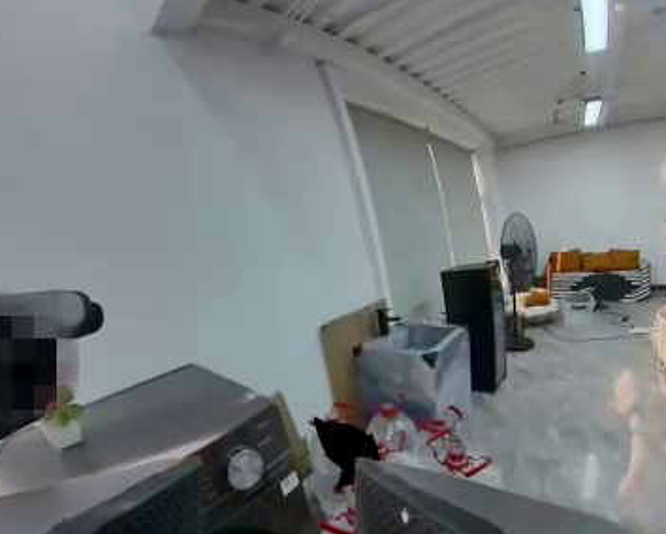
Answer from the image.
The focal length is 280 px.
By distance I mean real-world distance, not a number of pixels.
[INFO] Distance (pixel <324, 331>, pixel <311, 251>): 45 centimetres
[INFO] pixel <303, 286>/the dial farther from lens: Pixel <303, 286>
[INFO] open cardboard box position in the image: Open cardboard box not found
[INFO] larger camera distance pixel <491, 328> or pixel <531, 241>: Pixel <531, 241>
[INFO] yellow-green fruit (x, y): Yellow-green fruit not visible
